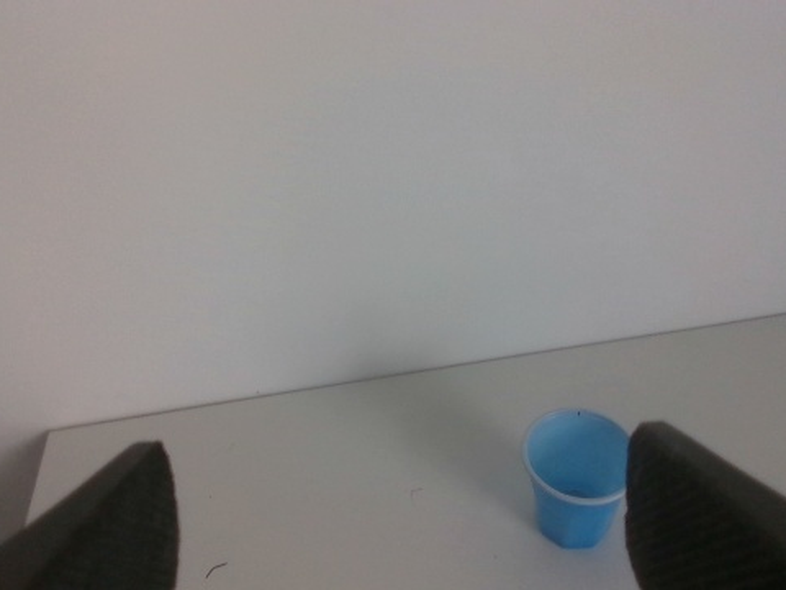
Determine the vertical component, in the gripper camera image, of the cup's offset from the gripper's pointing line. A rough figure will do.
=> down 236 millimeters
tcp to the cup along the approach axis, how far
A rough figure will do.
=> 324 millimeters
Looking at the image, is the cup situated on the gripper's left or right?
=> right
